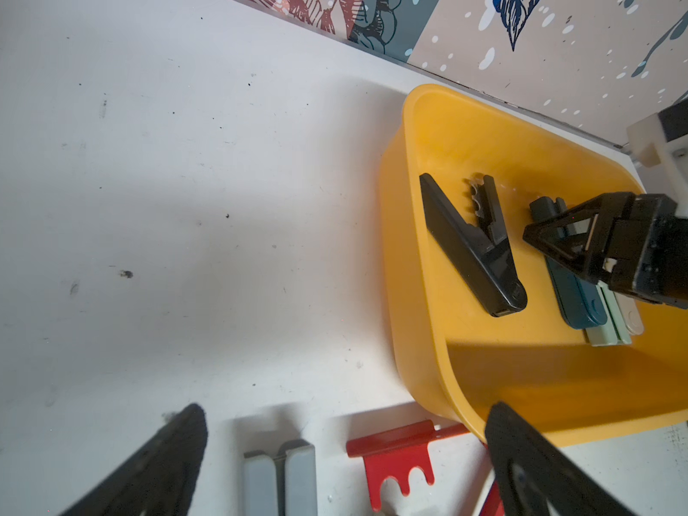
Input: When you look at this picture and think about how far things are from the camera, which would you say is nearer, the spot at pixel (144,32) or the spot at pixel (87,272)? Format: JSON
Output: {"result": "spot at pixel (87,272)"}
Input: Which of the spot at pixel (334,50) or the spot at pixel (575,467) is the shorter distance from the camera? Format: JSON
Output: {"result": "spot at pixel (575,467)"}
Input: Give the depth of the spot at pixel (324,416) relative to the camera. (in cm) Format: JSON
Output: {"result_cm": 18.9}
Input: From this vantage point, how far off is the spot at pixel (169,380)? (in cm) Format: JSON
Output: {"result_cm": 16.2}
